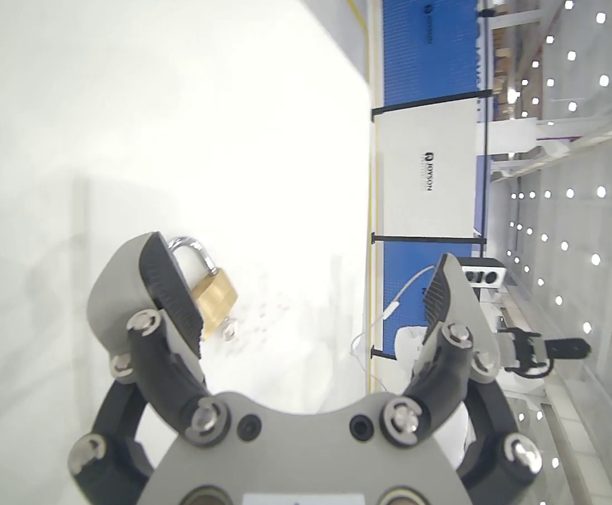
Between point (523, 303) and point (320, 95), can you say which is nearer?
point (320, 95)

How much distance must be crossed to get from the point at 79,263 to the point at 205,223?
8.5 centimetres

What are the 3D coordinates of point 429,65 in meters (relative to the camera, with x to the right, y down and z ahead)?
(1.213, -1.836, 2.460)

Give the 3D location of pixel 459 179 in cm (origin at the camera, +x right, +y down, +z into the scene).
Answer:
(153.5, -72.8, 258.7)

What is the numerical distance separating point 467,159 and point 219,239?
2962 mm

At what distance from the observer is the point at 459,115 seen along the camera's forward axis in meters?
2.453

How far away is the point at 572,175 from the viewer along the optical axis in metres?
3.783

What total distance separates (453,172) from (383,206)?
0.787 meters

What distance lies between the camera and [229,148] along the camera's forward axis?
216 mm

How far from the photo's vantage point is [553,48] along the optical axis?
11.785 feet

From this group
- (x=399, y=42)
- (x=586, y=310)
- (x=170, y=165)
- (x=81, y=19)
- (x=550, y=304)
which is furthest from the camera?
(x=550, y=304)

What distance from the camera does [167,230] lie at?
0.175m

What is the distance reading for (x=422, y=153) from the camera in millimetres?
2697

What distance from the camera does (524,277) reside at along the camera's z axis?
5.002m

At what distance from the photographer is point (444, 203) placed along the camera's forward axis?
8.884 ft

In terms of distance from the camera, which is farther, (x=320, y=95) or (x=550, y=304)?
(x=550, y=304)

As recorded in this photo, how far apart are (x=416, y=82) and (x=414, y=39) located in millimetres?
404

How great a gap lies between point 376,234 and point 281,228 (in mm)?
2990

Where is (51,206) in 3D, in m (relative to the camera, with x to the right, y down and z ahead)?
(-0.119, -0.021, 0.119)

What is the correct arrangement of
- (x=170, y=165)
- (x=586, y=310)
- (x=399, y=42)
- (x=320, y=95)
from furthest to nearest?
(x=586, y=310), (x=399, y=42), (x=320, y=95), (x=170, y=165)

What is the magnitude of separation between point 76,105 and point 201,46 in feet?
0.334

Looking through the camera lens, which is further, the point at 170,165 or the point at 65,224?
the point at 170,165

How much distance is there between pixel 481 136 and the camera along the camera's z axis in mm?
2415
